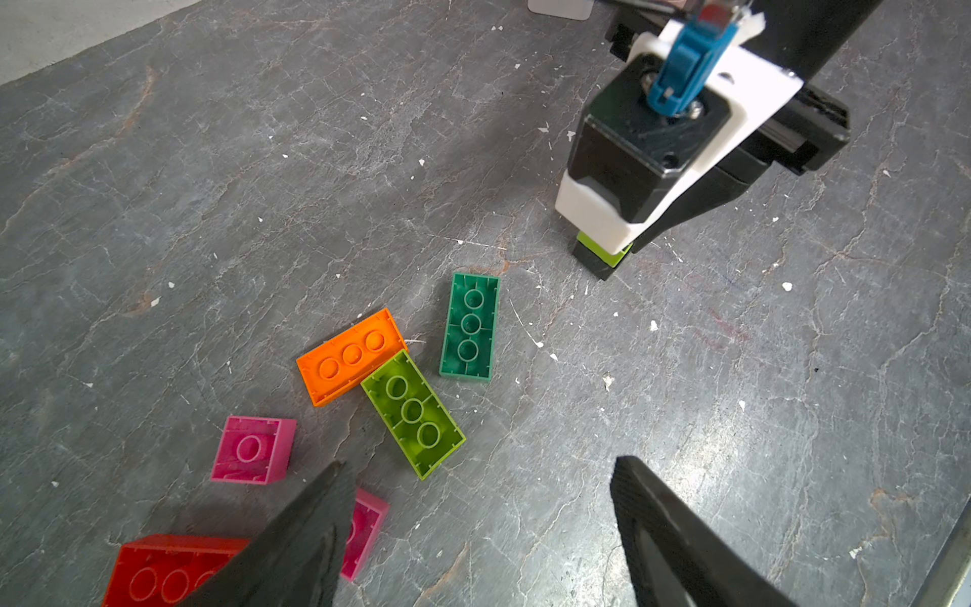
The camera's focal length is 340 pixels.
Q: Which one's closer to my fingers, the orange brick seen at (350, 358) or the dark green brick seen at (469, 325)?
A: The dark green brick.
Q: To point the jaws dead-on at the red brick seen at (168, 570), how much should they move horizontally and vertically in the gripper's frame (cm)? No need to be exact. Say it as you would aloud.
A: Left sixteen centimetres, then down eleven centimetres.
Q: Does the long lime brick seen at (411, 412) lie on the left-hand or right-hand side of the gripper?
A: Left.
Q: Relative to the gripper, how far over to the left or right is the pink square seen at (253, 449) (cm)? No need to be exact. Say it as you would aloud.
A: Left thirteen centimetres.
